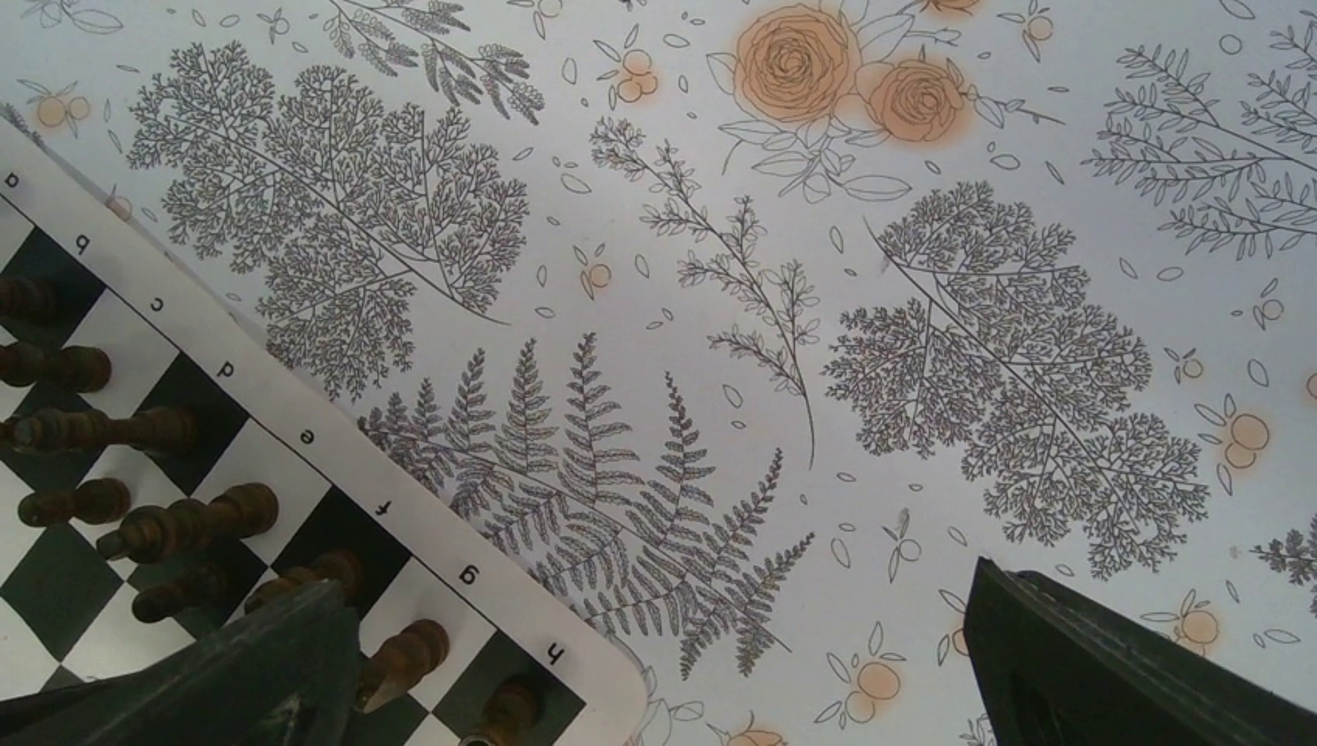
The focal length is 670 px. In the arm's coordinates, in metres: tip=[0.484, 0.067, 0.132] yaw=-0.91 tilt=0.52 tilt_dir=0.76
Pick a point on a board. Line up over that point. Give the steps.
Board: pixel (281, 442)
Spot straight below the gripper: (700, 513)
Offset right in the image ≈ -0.143 m
Offset up in the image ≈ 0.023 m
Image right, in the arm's axes = (cos(yaw), sin(yaw)) = (cos(-0.91), sin(-0.91)) = (0.614, -0.790)
Image up, in the arm's axes = (-sin(yaw), cos(yaw)) = (0.790, 0.614)
Move = offset right · image right + offset up · image up = -0.143 · (0.614, -0.790) + 0.023 · (0.790, 0.614) = (-0.070, 0.127) m
Goal = tip + move = (0.484, 0.067) + (-0.070, 0.127) = (0.414, 0.194) m
Distance to move = √((-0.070)² + 0.127²) = 0.145 m
Lined up already (within 0.02 m)? 0.145 ≥ 0.02, so no
